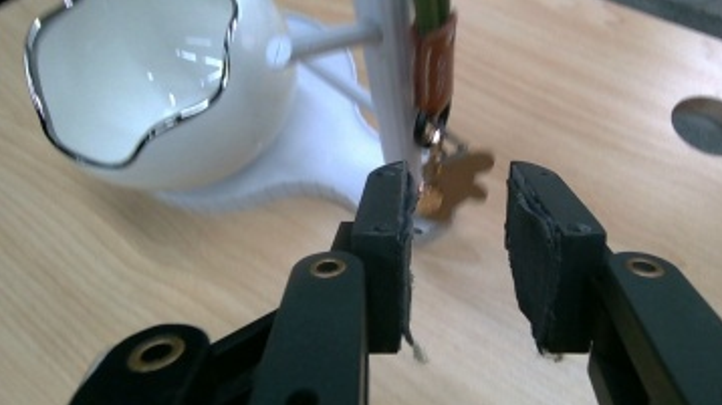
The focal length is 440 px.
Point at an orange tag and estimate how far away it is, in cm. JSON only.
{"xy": [432, 45], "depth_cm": 15.0}
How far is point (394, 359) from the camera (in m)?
0.219
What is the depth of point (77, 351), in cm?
22.8
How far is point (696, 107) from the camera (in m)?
0.302
